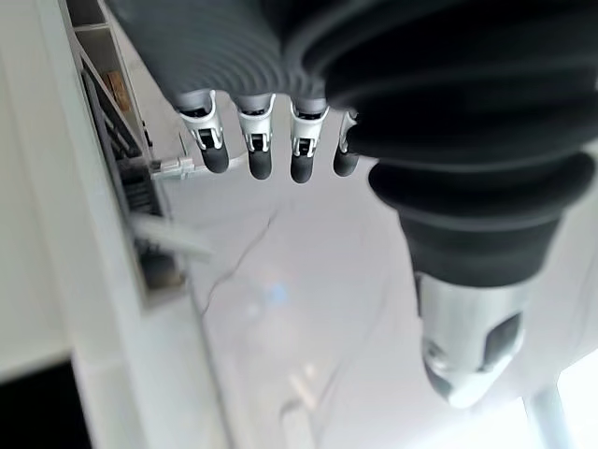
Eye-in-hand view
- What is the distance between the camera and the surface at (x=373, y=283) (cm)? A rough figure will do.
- 96 centimetres.
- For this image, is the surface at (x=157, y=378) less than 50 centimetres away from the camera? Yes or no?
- Yes.
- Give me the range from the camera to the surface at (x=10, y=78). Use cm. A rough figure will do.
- The depth is 27 centimetres.
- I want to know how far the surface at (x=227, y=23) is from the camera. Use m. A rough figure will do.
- Roughly 0.06 metres.
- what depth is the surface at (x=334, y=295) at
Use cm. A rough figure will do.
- Its depth is about 93 centimetres.
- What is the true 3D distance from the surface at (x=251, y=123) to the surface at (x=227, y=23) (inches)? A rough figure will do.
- approx 3 inches
